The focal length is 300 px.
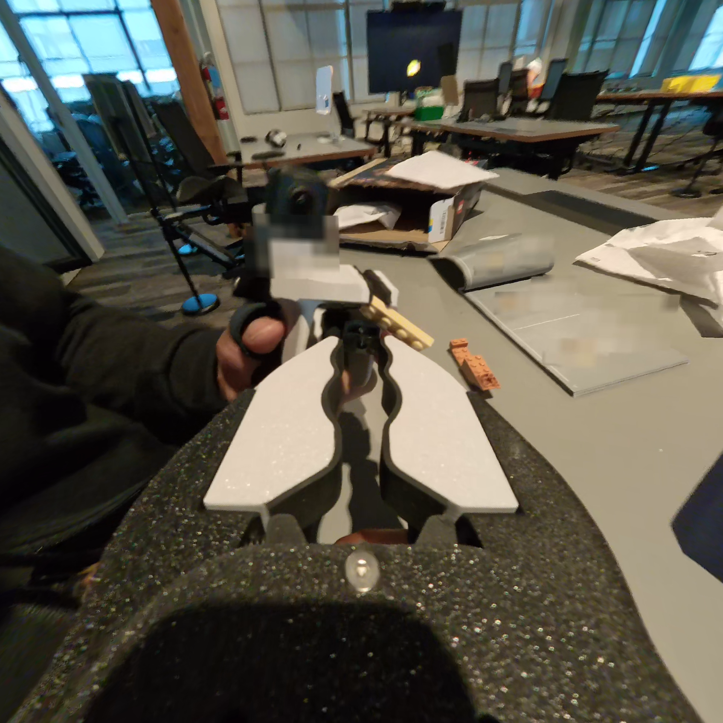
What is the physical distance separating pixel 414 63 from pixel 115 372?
6.81 metres

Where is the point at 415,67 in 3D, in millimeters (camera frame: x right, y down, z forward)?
(880, -4790, 4938)

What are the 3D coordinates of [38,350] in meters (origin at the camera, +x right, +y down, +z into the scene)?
(-0.262, -0.009, 0.246)

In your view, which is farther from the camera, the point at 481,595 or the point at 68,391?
the point at 68,391

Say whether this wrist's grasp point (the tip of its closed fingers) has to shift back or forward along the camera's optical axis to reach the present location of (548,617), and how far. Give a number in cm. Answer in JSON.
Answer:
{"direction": "back", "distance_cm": 9.9}

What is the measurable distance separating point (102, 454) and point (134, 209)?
500.8cm

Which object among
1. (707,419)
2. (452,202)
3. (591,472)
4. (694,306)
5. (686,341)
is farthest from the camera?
(452,202)

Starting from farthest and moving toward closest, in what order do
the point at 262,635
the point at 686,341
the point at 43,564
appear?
the point at 686,341, the point at 43,564, the point at 262,635

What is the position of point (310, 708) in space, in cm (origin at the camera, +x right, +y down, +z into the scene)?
(-0.6, 4.2, 3.7)

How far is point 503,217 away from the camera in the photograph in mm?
601

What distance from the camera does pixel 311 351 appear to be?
11.3 centimetres

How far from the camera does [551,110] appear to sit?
2686 millimetres

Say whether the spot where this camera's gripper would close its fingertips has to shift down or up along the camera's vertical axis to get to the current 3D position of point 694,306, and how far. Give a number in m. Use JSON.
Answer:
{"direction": "up", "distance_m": 0.053}

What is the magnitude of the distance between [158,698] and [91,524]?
204mm

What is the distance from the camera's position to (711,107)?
304.8 centimetres

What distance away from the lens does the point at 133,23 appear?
14.742 feet

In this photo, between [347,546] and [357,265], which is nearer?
[347,546]

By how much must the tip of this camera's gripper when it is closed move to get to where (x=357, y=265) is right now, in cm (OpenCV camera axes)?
(-0.5, -14.3, 33.6)

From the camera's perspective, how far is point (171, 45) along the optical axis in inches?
81.24

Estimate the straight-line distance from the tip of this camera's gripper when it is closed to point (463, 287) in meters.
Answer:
0.30

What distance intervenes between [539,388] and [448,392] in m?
0.22

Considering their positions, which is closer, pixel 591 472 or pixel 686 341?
pixel 591 472

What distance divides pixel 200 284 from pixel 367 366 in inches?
96.95

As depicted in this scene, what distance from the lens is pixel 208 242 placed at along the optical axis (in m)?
0.57

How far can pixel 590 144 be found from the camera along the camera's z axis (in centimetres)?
463.5

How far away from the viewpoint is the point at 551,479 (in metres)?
0.07

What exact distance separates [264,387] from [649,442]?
28.0 cm
